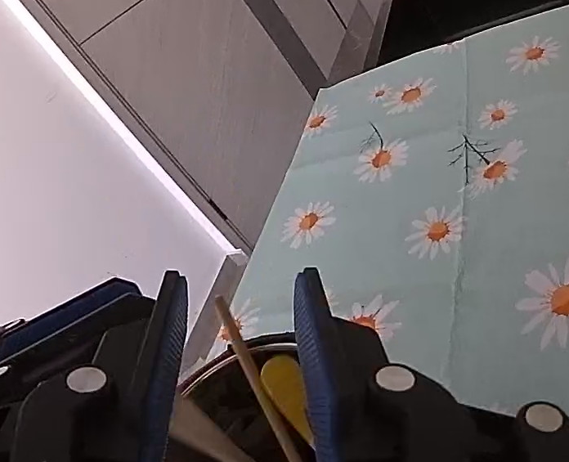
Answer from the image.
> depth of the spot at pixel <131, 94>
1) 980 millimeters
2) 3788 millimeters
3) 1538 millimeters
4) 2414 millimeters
3) 1538 millimeters
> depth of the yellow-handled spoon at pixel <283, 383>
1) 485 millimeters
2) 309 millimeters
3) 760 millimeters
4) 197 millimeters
4) 197 millimeters
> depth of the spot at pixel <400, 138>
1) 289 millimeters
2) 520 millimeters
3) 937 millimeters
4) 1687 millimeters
2) 520 millimeters
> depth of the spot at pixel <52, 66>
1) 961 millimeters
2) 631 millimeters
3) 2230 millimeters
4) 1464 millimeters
4) 1464 millimeters
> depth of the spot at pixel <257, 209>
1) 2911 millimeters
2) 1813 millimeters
2) 1813 millimeters
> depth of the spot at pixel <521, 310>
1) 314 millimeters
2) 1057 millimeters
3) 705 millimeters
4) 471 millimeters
1) 314 millimeters
